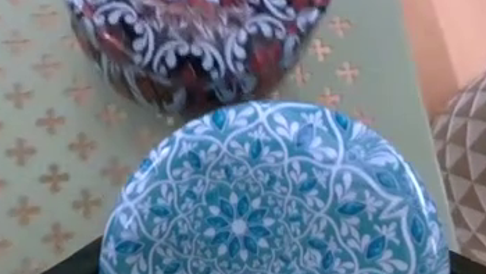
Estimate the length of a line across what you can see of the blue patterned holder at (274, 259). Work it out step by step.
Real size ≈ 6.1 cm
Edges: (100, 266), (447, 262)
Size in the image = √((447 − 100)² + (266 − 262)²) = 347 px
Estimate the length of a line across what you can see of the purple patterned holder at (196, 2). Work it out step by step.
Real size ≈ 5.3 cm
Edges: (72, 21), (318, 21)
Size in the image = 318 − 72 = 246 px
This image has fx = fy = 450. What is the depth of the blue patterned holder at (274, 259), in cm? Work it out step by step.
Distance = focal length × real size ÷ size in the image = 450 × 6.1 ÷ 347 = 7.9 cm
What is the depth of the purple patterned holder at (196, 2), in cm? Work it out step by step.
Distance = focal length × real size ÷ size in the image = 450 × 5.3 ÷ 246 = 9.7 cm
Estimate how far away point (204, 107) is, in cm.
10.6
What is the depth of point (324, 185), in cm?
7.8
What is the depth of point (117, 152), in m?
0.123
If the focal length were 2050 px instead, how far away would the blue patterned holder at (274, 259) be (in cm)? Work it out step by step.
Distance = focal length × real size ÷ size in the image = 2050 × 6.1 ÷ 347 = 36.0 cm
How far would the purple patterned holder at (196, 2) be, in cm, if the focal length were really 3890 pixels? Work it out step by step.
Distance = focal length × real size ÷ size in the image = 3890 × 5.3 ÷ 246 = 83.8 cm
